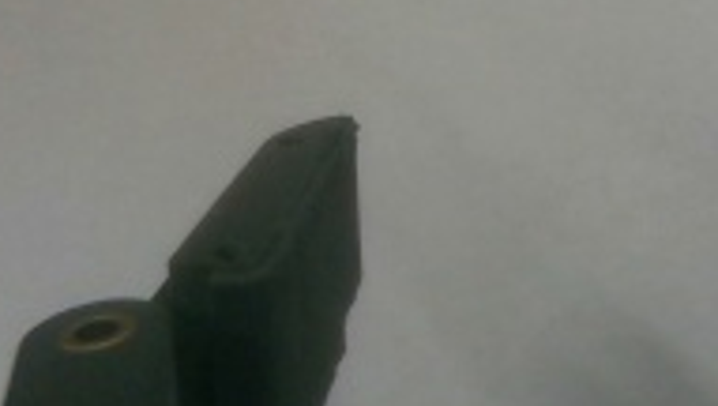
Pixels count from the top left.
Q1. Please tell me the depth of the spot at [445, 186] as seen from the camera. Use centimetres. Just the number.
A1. 16.1

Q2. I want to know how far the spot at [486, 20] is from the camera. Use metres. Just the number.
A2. 0.182

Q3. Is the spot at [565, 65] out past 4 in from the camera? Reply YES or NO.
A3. YES

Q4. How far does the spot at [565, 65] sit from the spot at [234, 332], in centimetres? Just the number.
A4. 12.0

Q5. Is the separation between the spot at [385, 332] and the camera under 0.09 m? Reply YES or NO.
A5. NO

